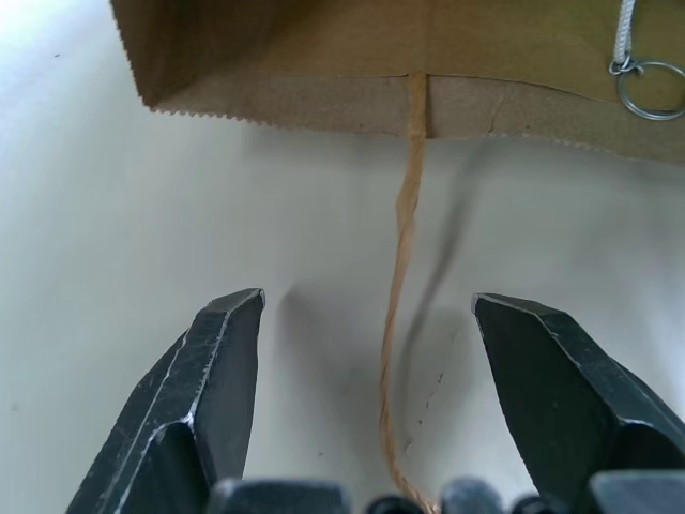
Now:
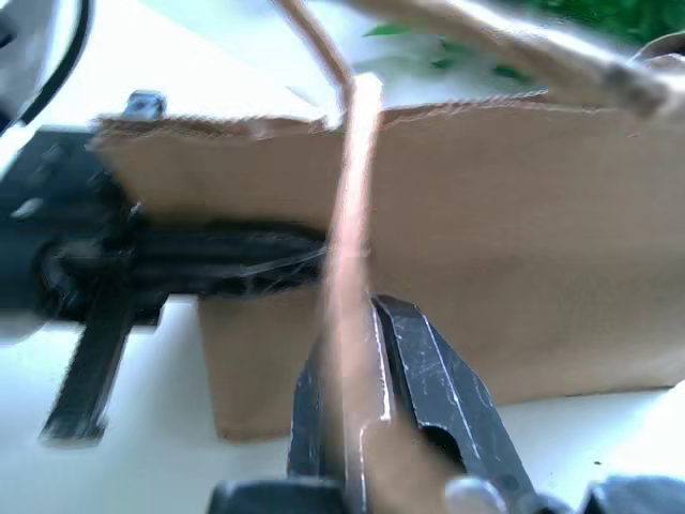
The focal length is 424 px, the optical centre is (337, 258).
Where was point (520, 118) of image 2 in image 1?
moved
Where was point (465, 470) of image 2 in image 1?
on the gripper
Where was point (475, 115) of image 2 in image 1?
moved
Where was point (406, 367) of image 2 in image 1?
moved
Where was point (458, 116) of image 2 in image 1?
moved
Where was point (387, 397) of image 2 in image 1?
moved
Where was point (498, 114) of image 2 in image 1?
moved
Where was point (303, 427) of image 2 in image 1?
on the gripper
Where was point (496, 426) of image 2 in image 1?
on the gripper
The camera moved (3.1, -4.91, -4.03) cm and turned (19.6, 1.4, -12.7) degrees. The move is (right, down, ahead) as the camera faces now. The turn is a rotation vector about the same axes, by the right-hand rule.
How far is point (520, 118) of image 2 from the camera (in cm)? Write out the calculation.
In image 1: it moved, so can't triangulate
Depth ≈ 8.8 cm
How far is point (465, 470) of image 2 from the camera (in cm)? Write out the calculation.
In image 1: it moves with the camera, so can't triangulate
Depth ≈ 5.6 cm
